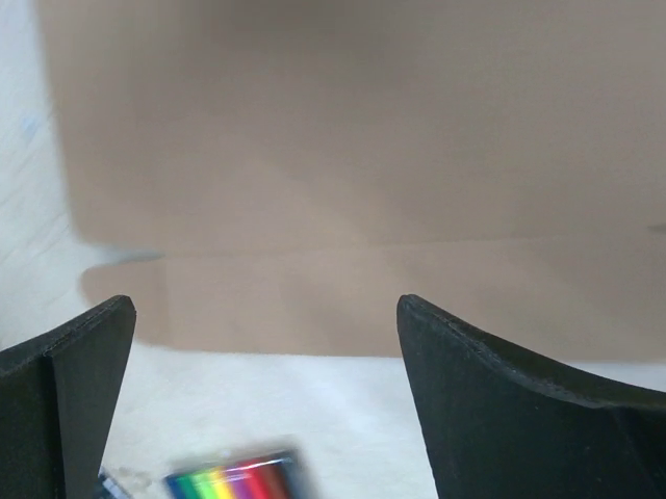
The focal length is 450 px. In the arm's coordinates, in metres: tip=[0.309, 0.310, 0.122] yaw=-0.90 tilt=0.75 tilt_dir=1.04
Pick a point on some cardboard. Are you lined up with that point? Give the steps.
Cardboard: at (356, 155)
Where the gripper would land if it went straight down: (328, 247)
Gap right in the image ≈ 0.014 m
Gap up in the image ≈ 0.049 m
Image right, in the arm's axes = (cos(yaw), sin(yaw)) = (cos(-0.90), sin(-0.90)) = (0.622, -0.783)
Image up, in the arm's axes = (-sin(yaw), cos(yaw)) = (0.783, 0.622)
Move = gap right × image right + gap up × image up = 0.014 × (0.622, -0.783) + 0.049 × (0.783, 0.622) = (0.047, 0.020) m
New position = tip + move = (0.309, 0.310) + (0.047, 0.020) = (0.356, 0.330) m
Length of the move = √(0.047² + 0.020²) = 0.051 m
Lined up (within 0.02 m)? 0.051 ≥ 0.02, so no
